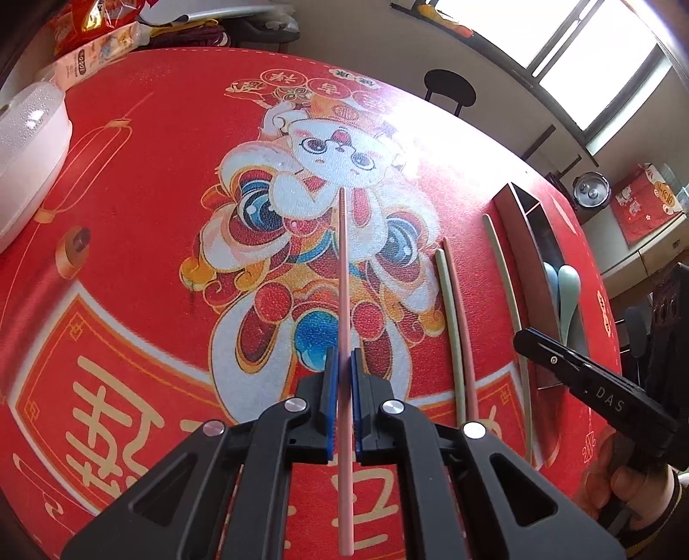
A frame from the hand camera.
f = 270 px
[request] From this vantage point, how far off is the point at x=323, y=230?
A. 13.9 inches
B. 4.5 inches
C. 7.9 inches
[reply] C. 7.9 inches
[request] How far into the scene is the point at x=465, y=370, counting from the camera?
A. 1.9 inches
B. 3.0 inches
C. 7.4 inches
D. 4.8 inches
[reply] C. 7.4 inches
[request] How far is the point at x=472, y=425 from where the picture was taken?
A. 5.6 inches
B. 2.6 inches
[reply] B. 2.6 inches
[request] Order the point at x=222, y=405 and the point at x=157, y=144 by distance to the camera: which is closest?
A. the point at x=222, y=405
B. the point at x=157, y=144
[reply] A. the point at x=222, y=405
